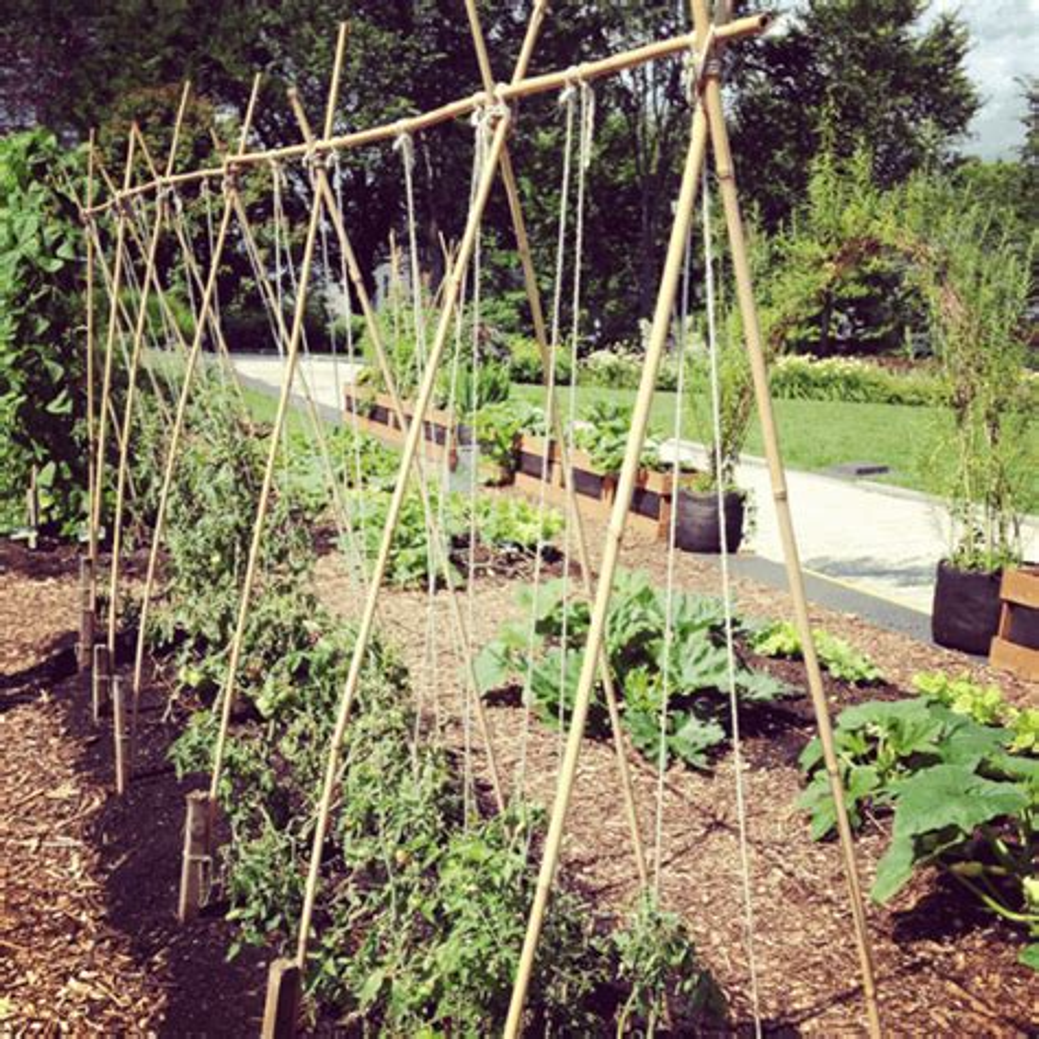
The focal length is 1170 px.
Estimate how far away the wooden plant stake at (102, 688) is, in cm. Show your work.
Opposite edges: (100, 643), (99, 721)
Physical size ≈ 28.2 cm
Apparent size = √((100 - 99)² + (721 - 643)²) = 78 px
Depth = focal length × physical size / apparent size = 1170 × 28.2 / 78 = 423.0 cm
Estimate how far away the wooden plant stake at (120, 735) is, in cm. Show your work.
Opposite edges: (118, 675), (122, 794)
Physical size ≈ 37.7 cm
Apparent size = √((122 - 118)² + (794 - 675)²) = 119 px
Depth = focal length × physical size / apparent size = 1170 × 37.7 / 119 = 370.7 cm
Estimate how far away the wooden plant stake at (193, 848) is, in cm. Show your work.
Opposite edges: (202, 790), (192, 918)
Physical size ≈ 32.9 cm
Apparent size = √((202 - 192)² + (918 - 790)²) = 128 px
Depth = focal length × physical size / apparent size = 1170 × 32.9 / 128 = 300.7 cm
